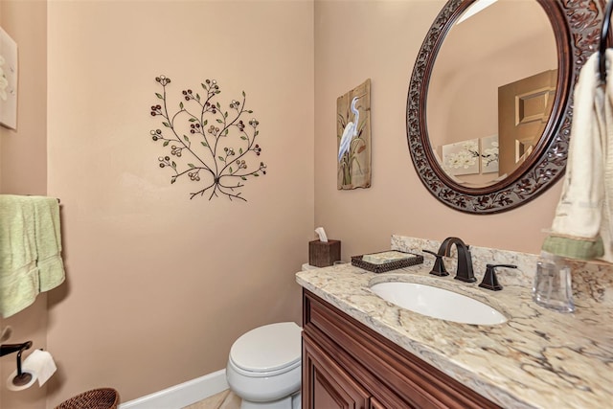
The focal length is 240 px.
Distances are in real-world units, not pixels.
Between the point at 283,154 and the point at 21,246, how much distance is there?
1398 millimetres

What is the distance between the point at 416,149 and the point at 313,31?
1.48m

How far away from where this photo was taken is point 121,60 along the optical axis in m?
1.33

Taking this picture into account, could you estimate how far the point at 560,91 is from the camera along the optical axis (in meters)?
0.72

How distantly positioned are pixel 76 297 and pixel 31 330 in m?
0.19

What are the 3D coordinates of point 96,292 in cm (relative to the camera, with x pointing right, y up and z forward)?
(-115, -48, 130)

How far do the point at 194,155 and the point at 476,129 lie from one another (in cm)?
150

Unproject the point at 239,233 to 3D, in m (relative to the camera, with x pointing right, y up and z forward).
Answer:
(-0.47, -0.20, 1.67)

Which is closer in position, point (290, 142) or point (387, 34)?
point (387, 34)

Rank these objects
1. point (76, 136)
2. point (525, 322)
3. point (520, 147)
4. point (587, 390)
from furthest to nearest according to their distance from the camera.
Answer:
point (76, 136)
point (520, 147)
point (525, 322)
point (587, 390)

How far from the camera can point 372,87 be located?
1.40m

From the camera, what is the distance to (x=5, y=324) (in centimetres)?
92

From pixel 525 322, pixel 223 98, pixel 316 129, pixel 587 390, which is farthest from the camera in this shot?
pixel 316 129

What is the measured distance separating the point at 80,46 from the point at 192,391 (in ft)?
6.84

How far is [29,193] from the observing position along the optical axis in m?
1.07

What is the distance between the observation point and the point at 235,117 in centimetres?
163

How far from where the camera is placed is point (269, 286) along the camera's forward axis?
1788 mm

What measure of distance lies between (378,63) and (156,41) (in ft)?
4.32

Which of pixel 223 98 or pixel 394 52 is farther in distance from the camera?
pixel 223 98

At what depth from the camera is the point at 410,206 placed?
46.4 inches

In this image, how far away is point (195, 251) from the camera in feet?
5.03

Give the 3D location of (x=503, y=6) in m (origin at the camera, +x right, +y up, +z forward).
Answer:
(0.71, 0.71, 0.86)
